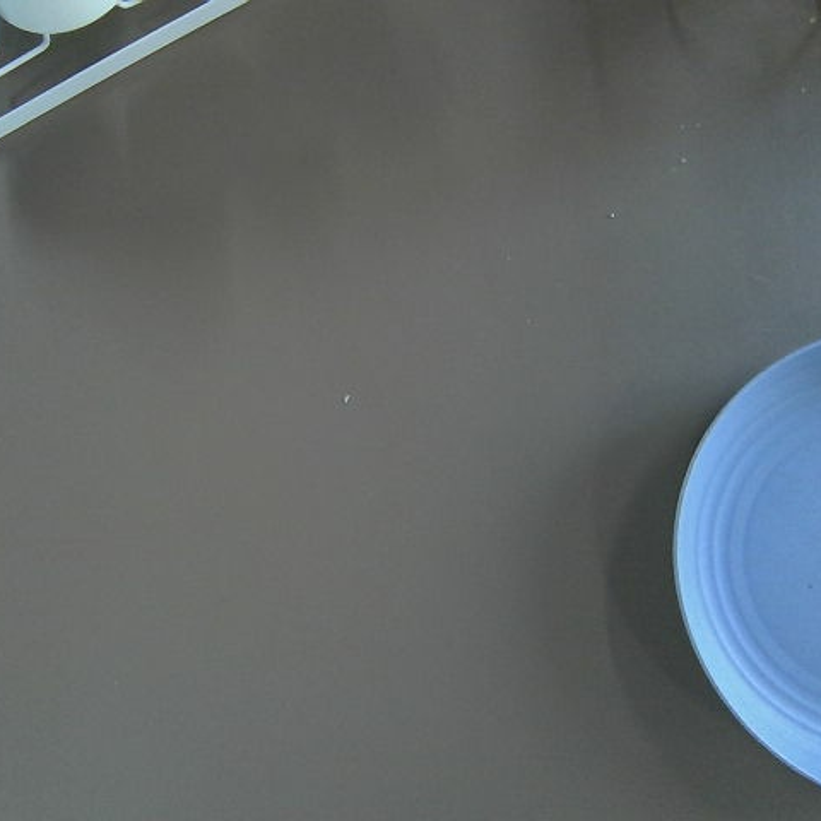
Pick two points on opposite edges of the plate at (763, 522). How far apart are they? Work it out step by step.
Actual size ≈ 17.5 cm
Opposite edges: (763, 372), (763, 743)
Size in the image = 743 - 372 = 371 px
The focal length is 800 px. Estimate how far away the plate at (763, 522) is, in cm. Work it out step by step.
Depth = focal length * actual size / size in the image = 800 * 17.5 / 371 = 37.7 cm
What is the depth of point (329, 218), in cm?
43.4
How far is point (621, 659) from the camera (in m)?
0.397
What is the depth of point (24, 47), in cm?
45.2
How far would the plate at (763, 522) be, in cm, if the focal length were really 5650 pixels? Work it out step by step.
Depth = focal length * actual size / size in the image = 5650 * 17.5 / 371 = 266.5 cm
